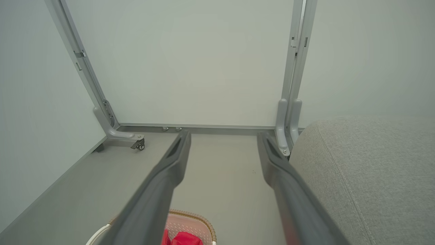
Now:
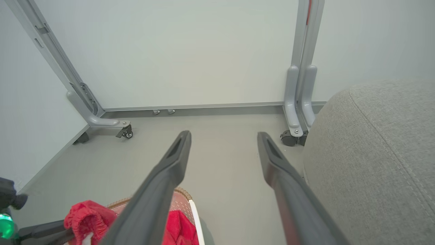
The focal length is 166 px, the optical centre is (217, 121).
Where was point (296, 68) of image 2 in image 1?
[285, 100]
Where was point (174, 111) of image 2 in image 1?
[181, 128]
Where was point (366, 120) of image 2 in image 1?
[324, 144]
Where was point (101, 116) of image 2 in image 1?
[117, 129]
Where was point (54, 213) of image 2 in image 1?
[73, 212]
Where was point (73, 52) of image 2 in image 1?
[102, 74]
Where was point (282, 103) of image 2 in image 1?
[274, 128]
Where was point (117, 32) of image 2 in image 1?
[143, 63]
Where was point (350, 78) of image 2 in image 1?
[328, 110]
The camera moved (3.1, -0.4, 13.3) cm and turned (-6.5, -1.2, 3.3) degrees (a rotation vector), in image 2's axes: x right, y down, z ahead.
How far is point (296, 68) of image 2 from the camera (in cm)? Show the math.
Match in image 1: (285, 100)
Lens distortion: small
With the camera's turn undone = (285, 100) rotated by (6.5, 1.2, -3.3) degrees = (289, 76)
Parallax in y = 76 - 68 = 8 px, too small to triangulate
Depth ≈ 61.7 cm
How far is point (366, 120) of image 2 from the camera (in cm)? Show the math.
Match in image 1: (324, 144)
Lens distortion: too large to triangulate
Depth ≈ 24.3 cm
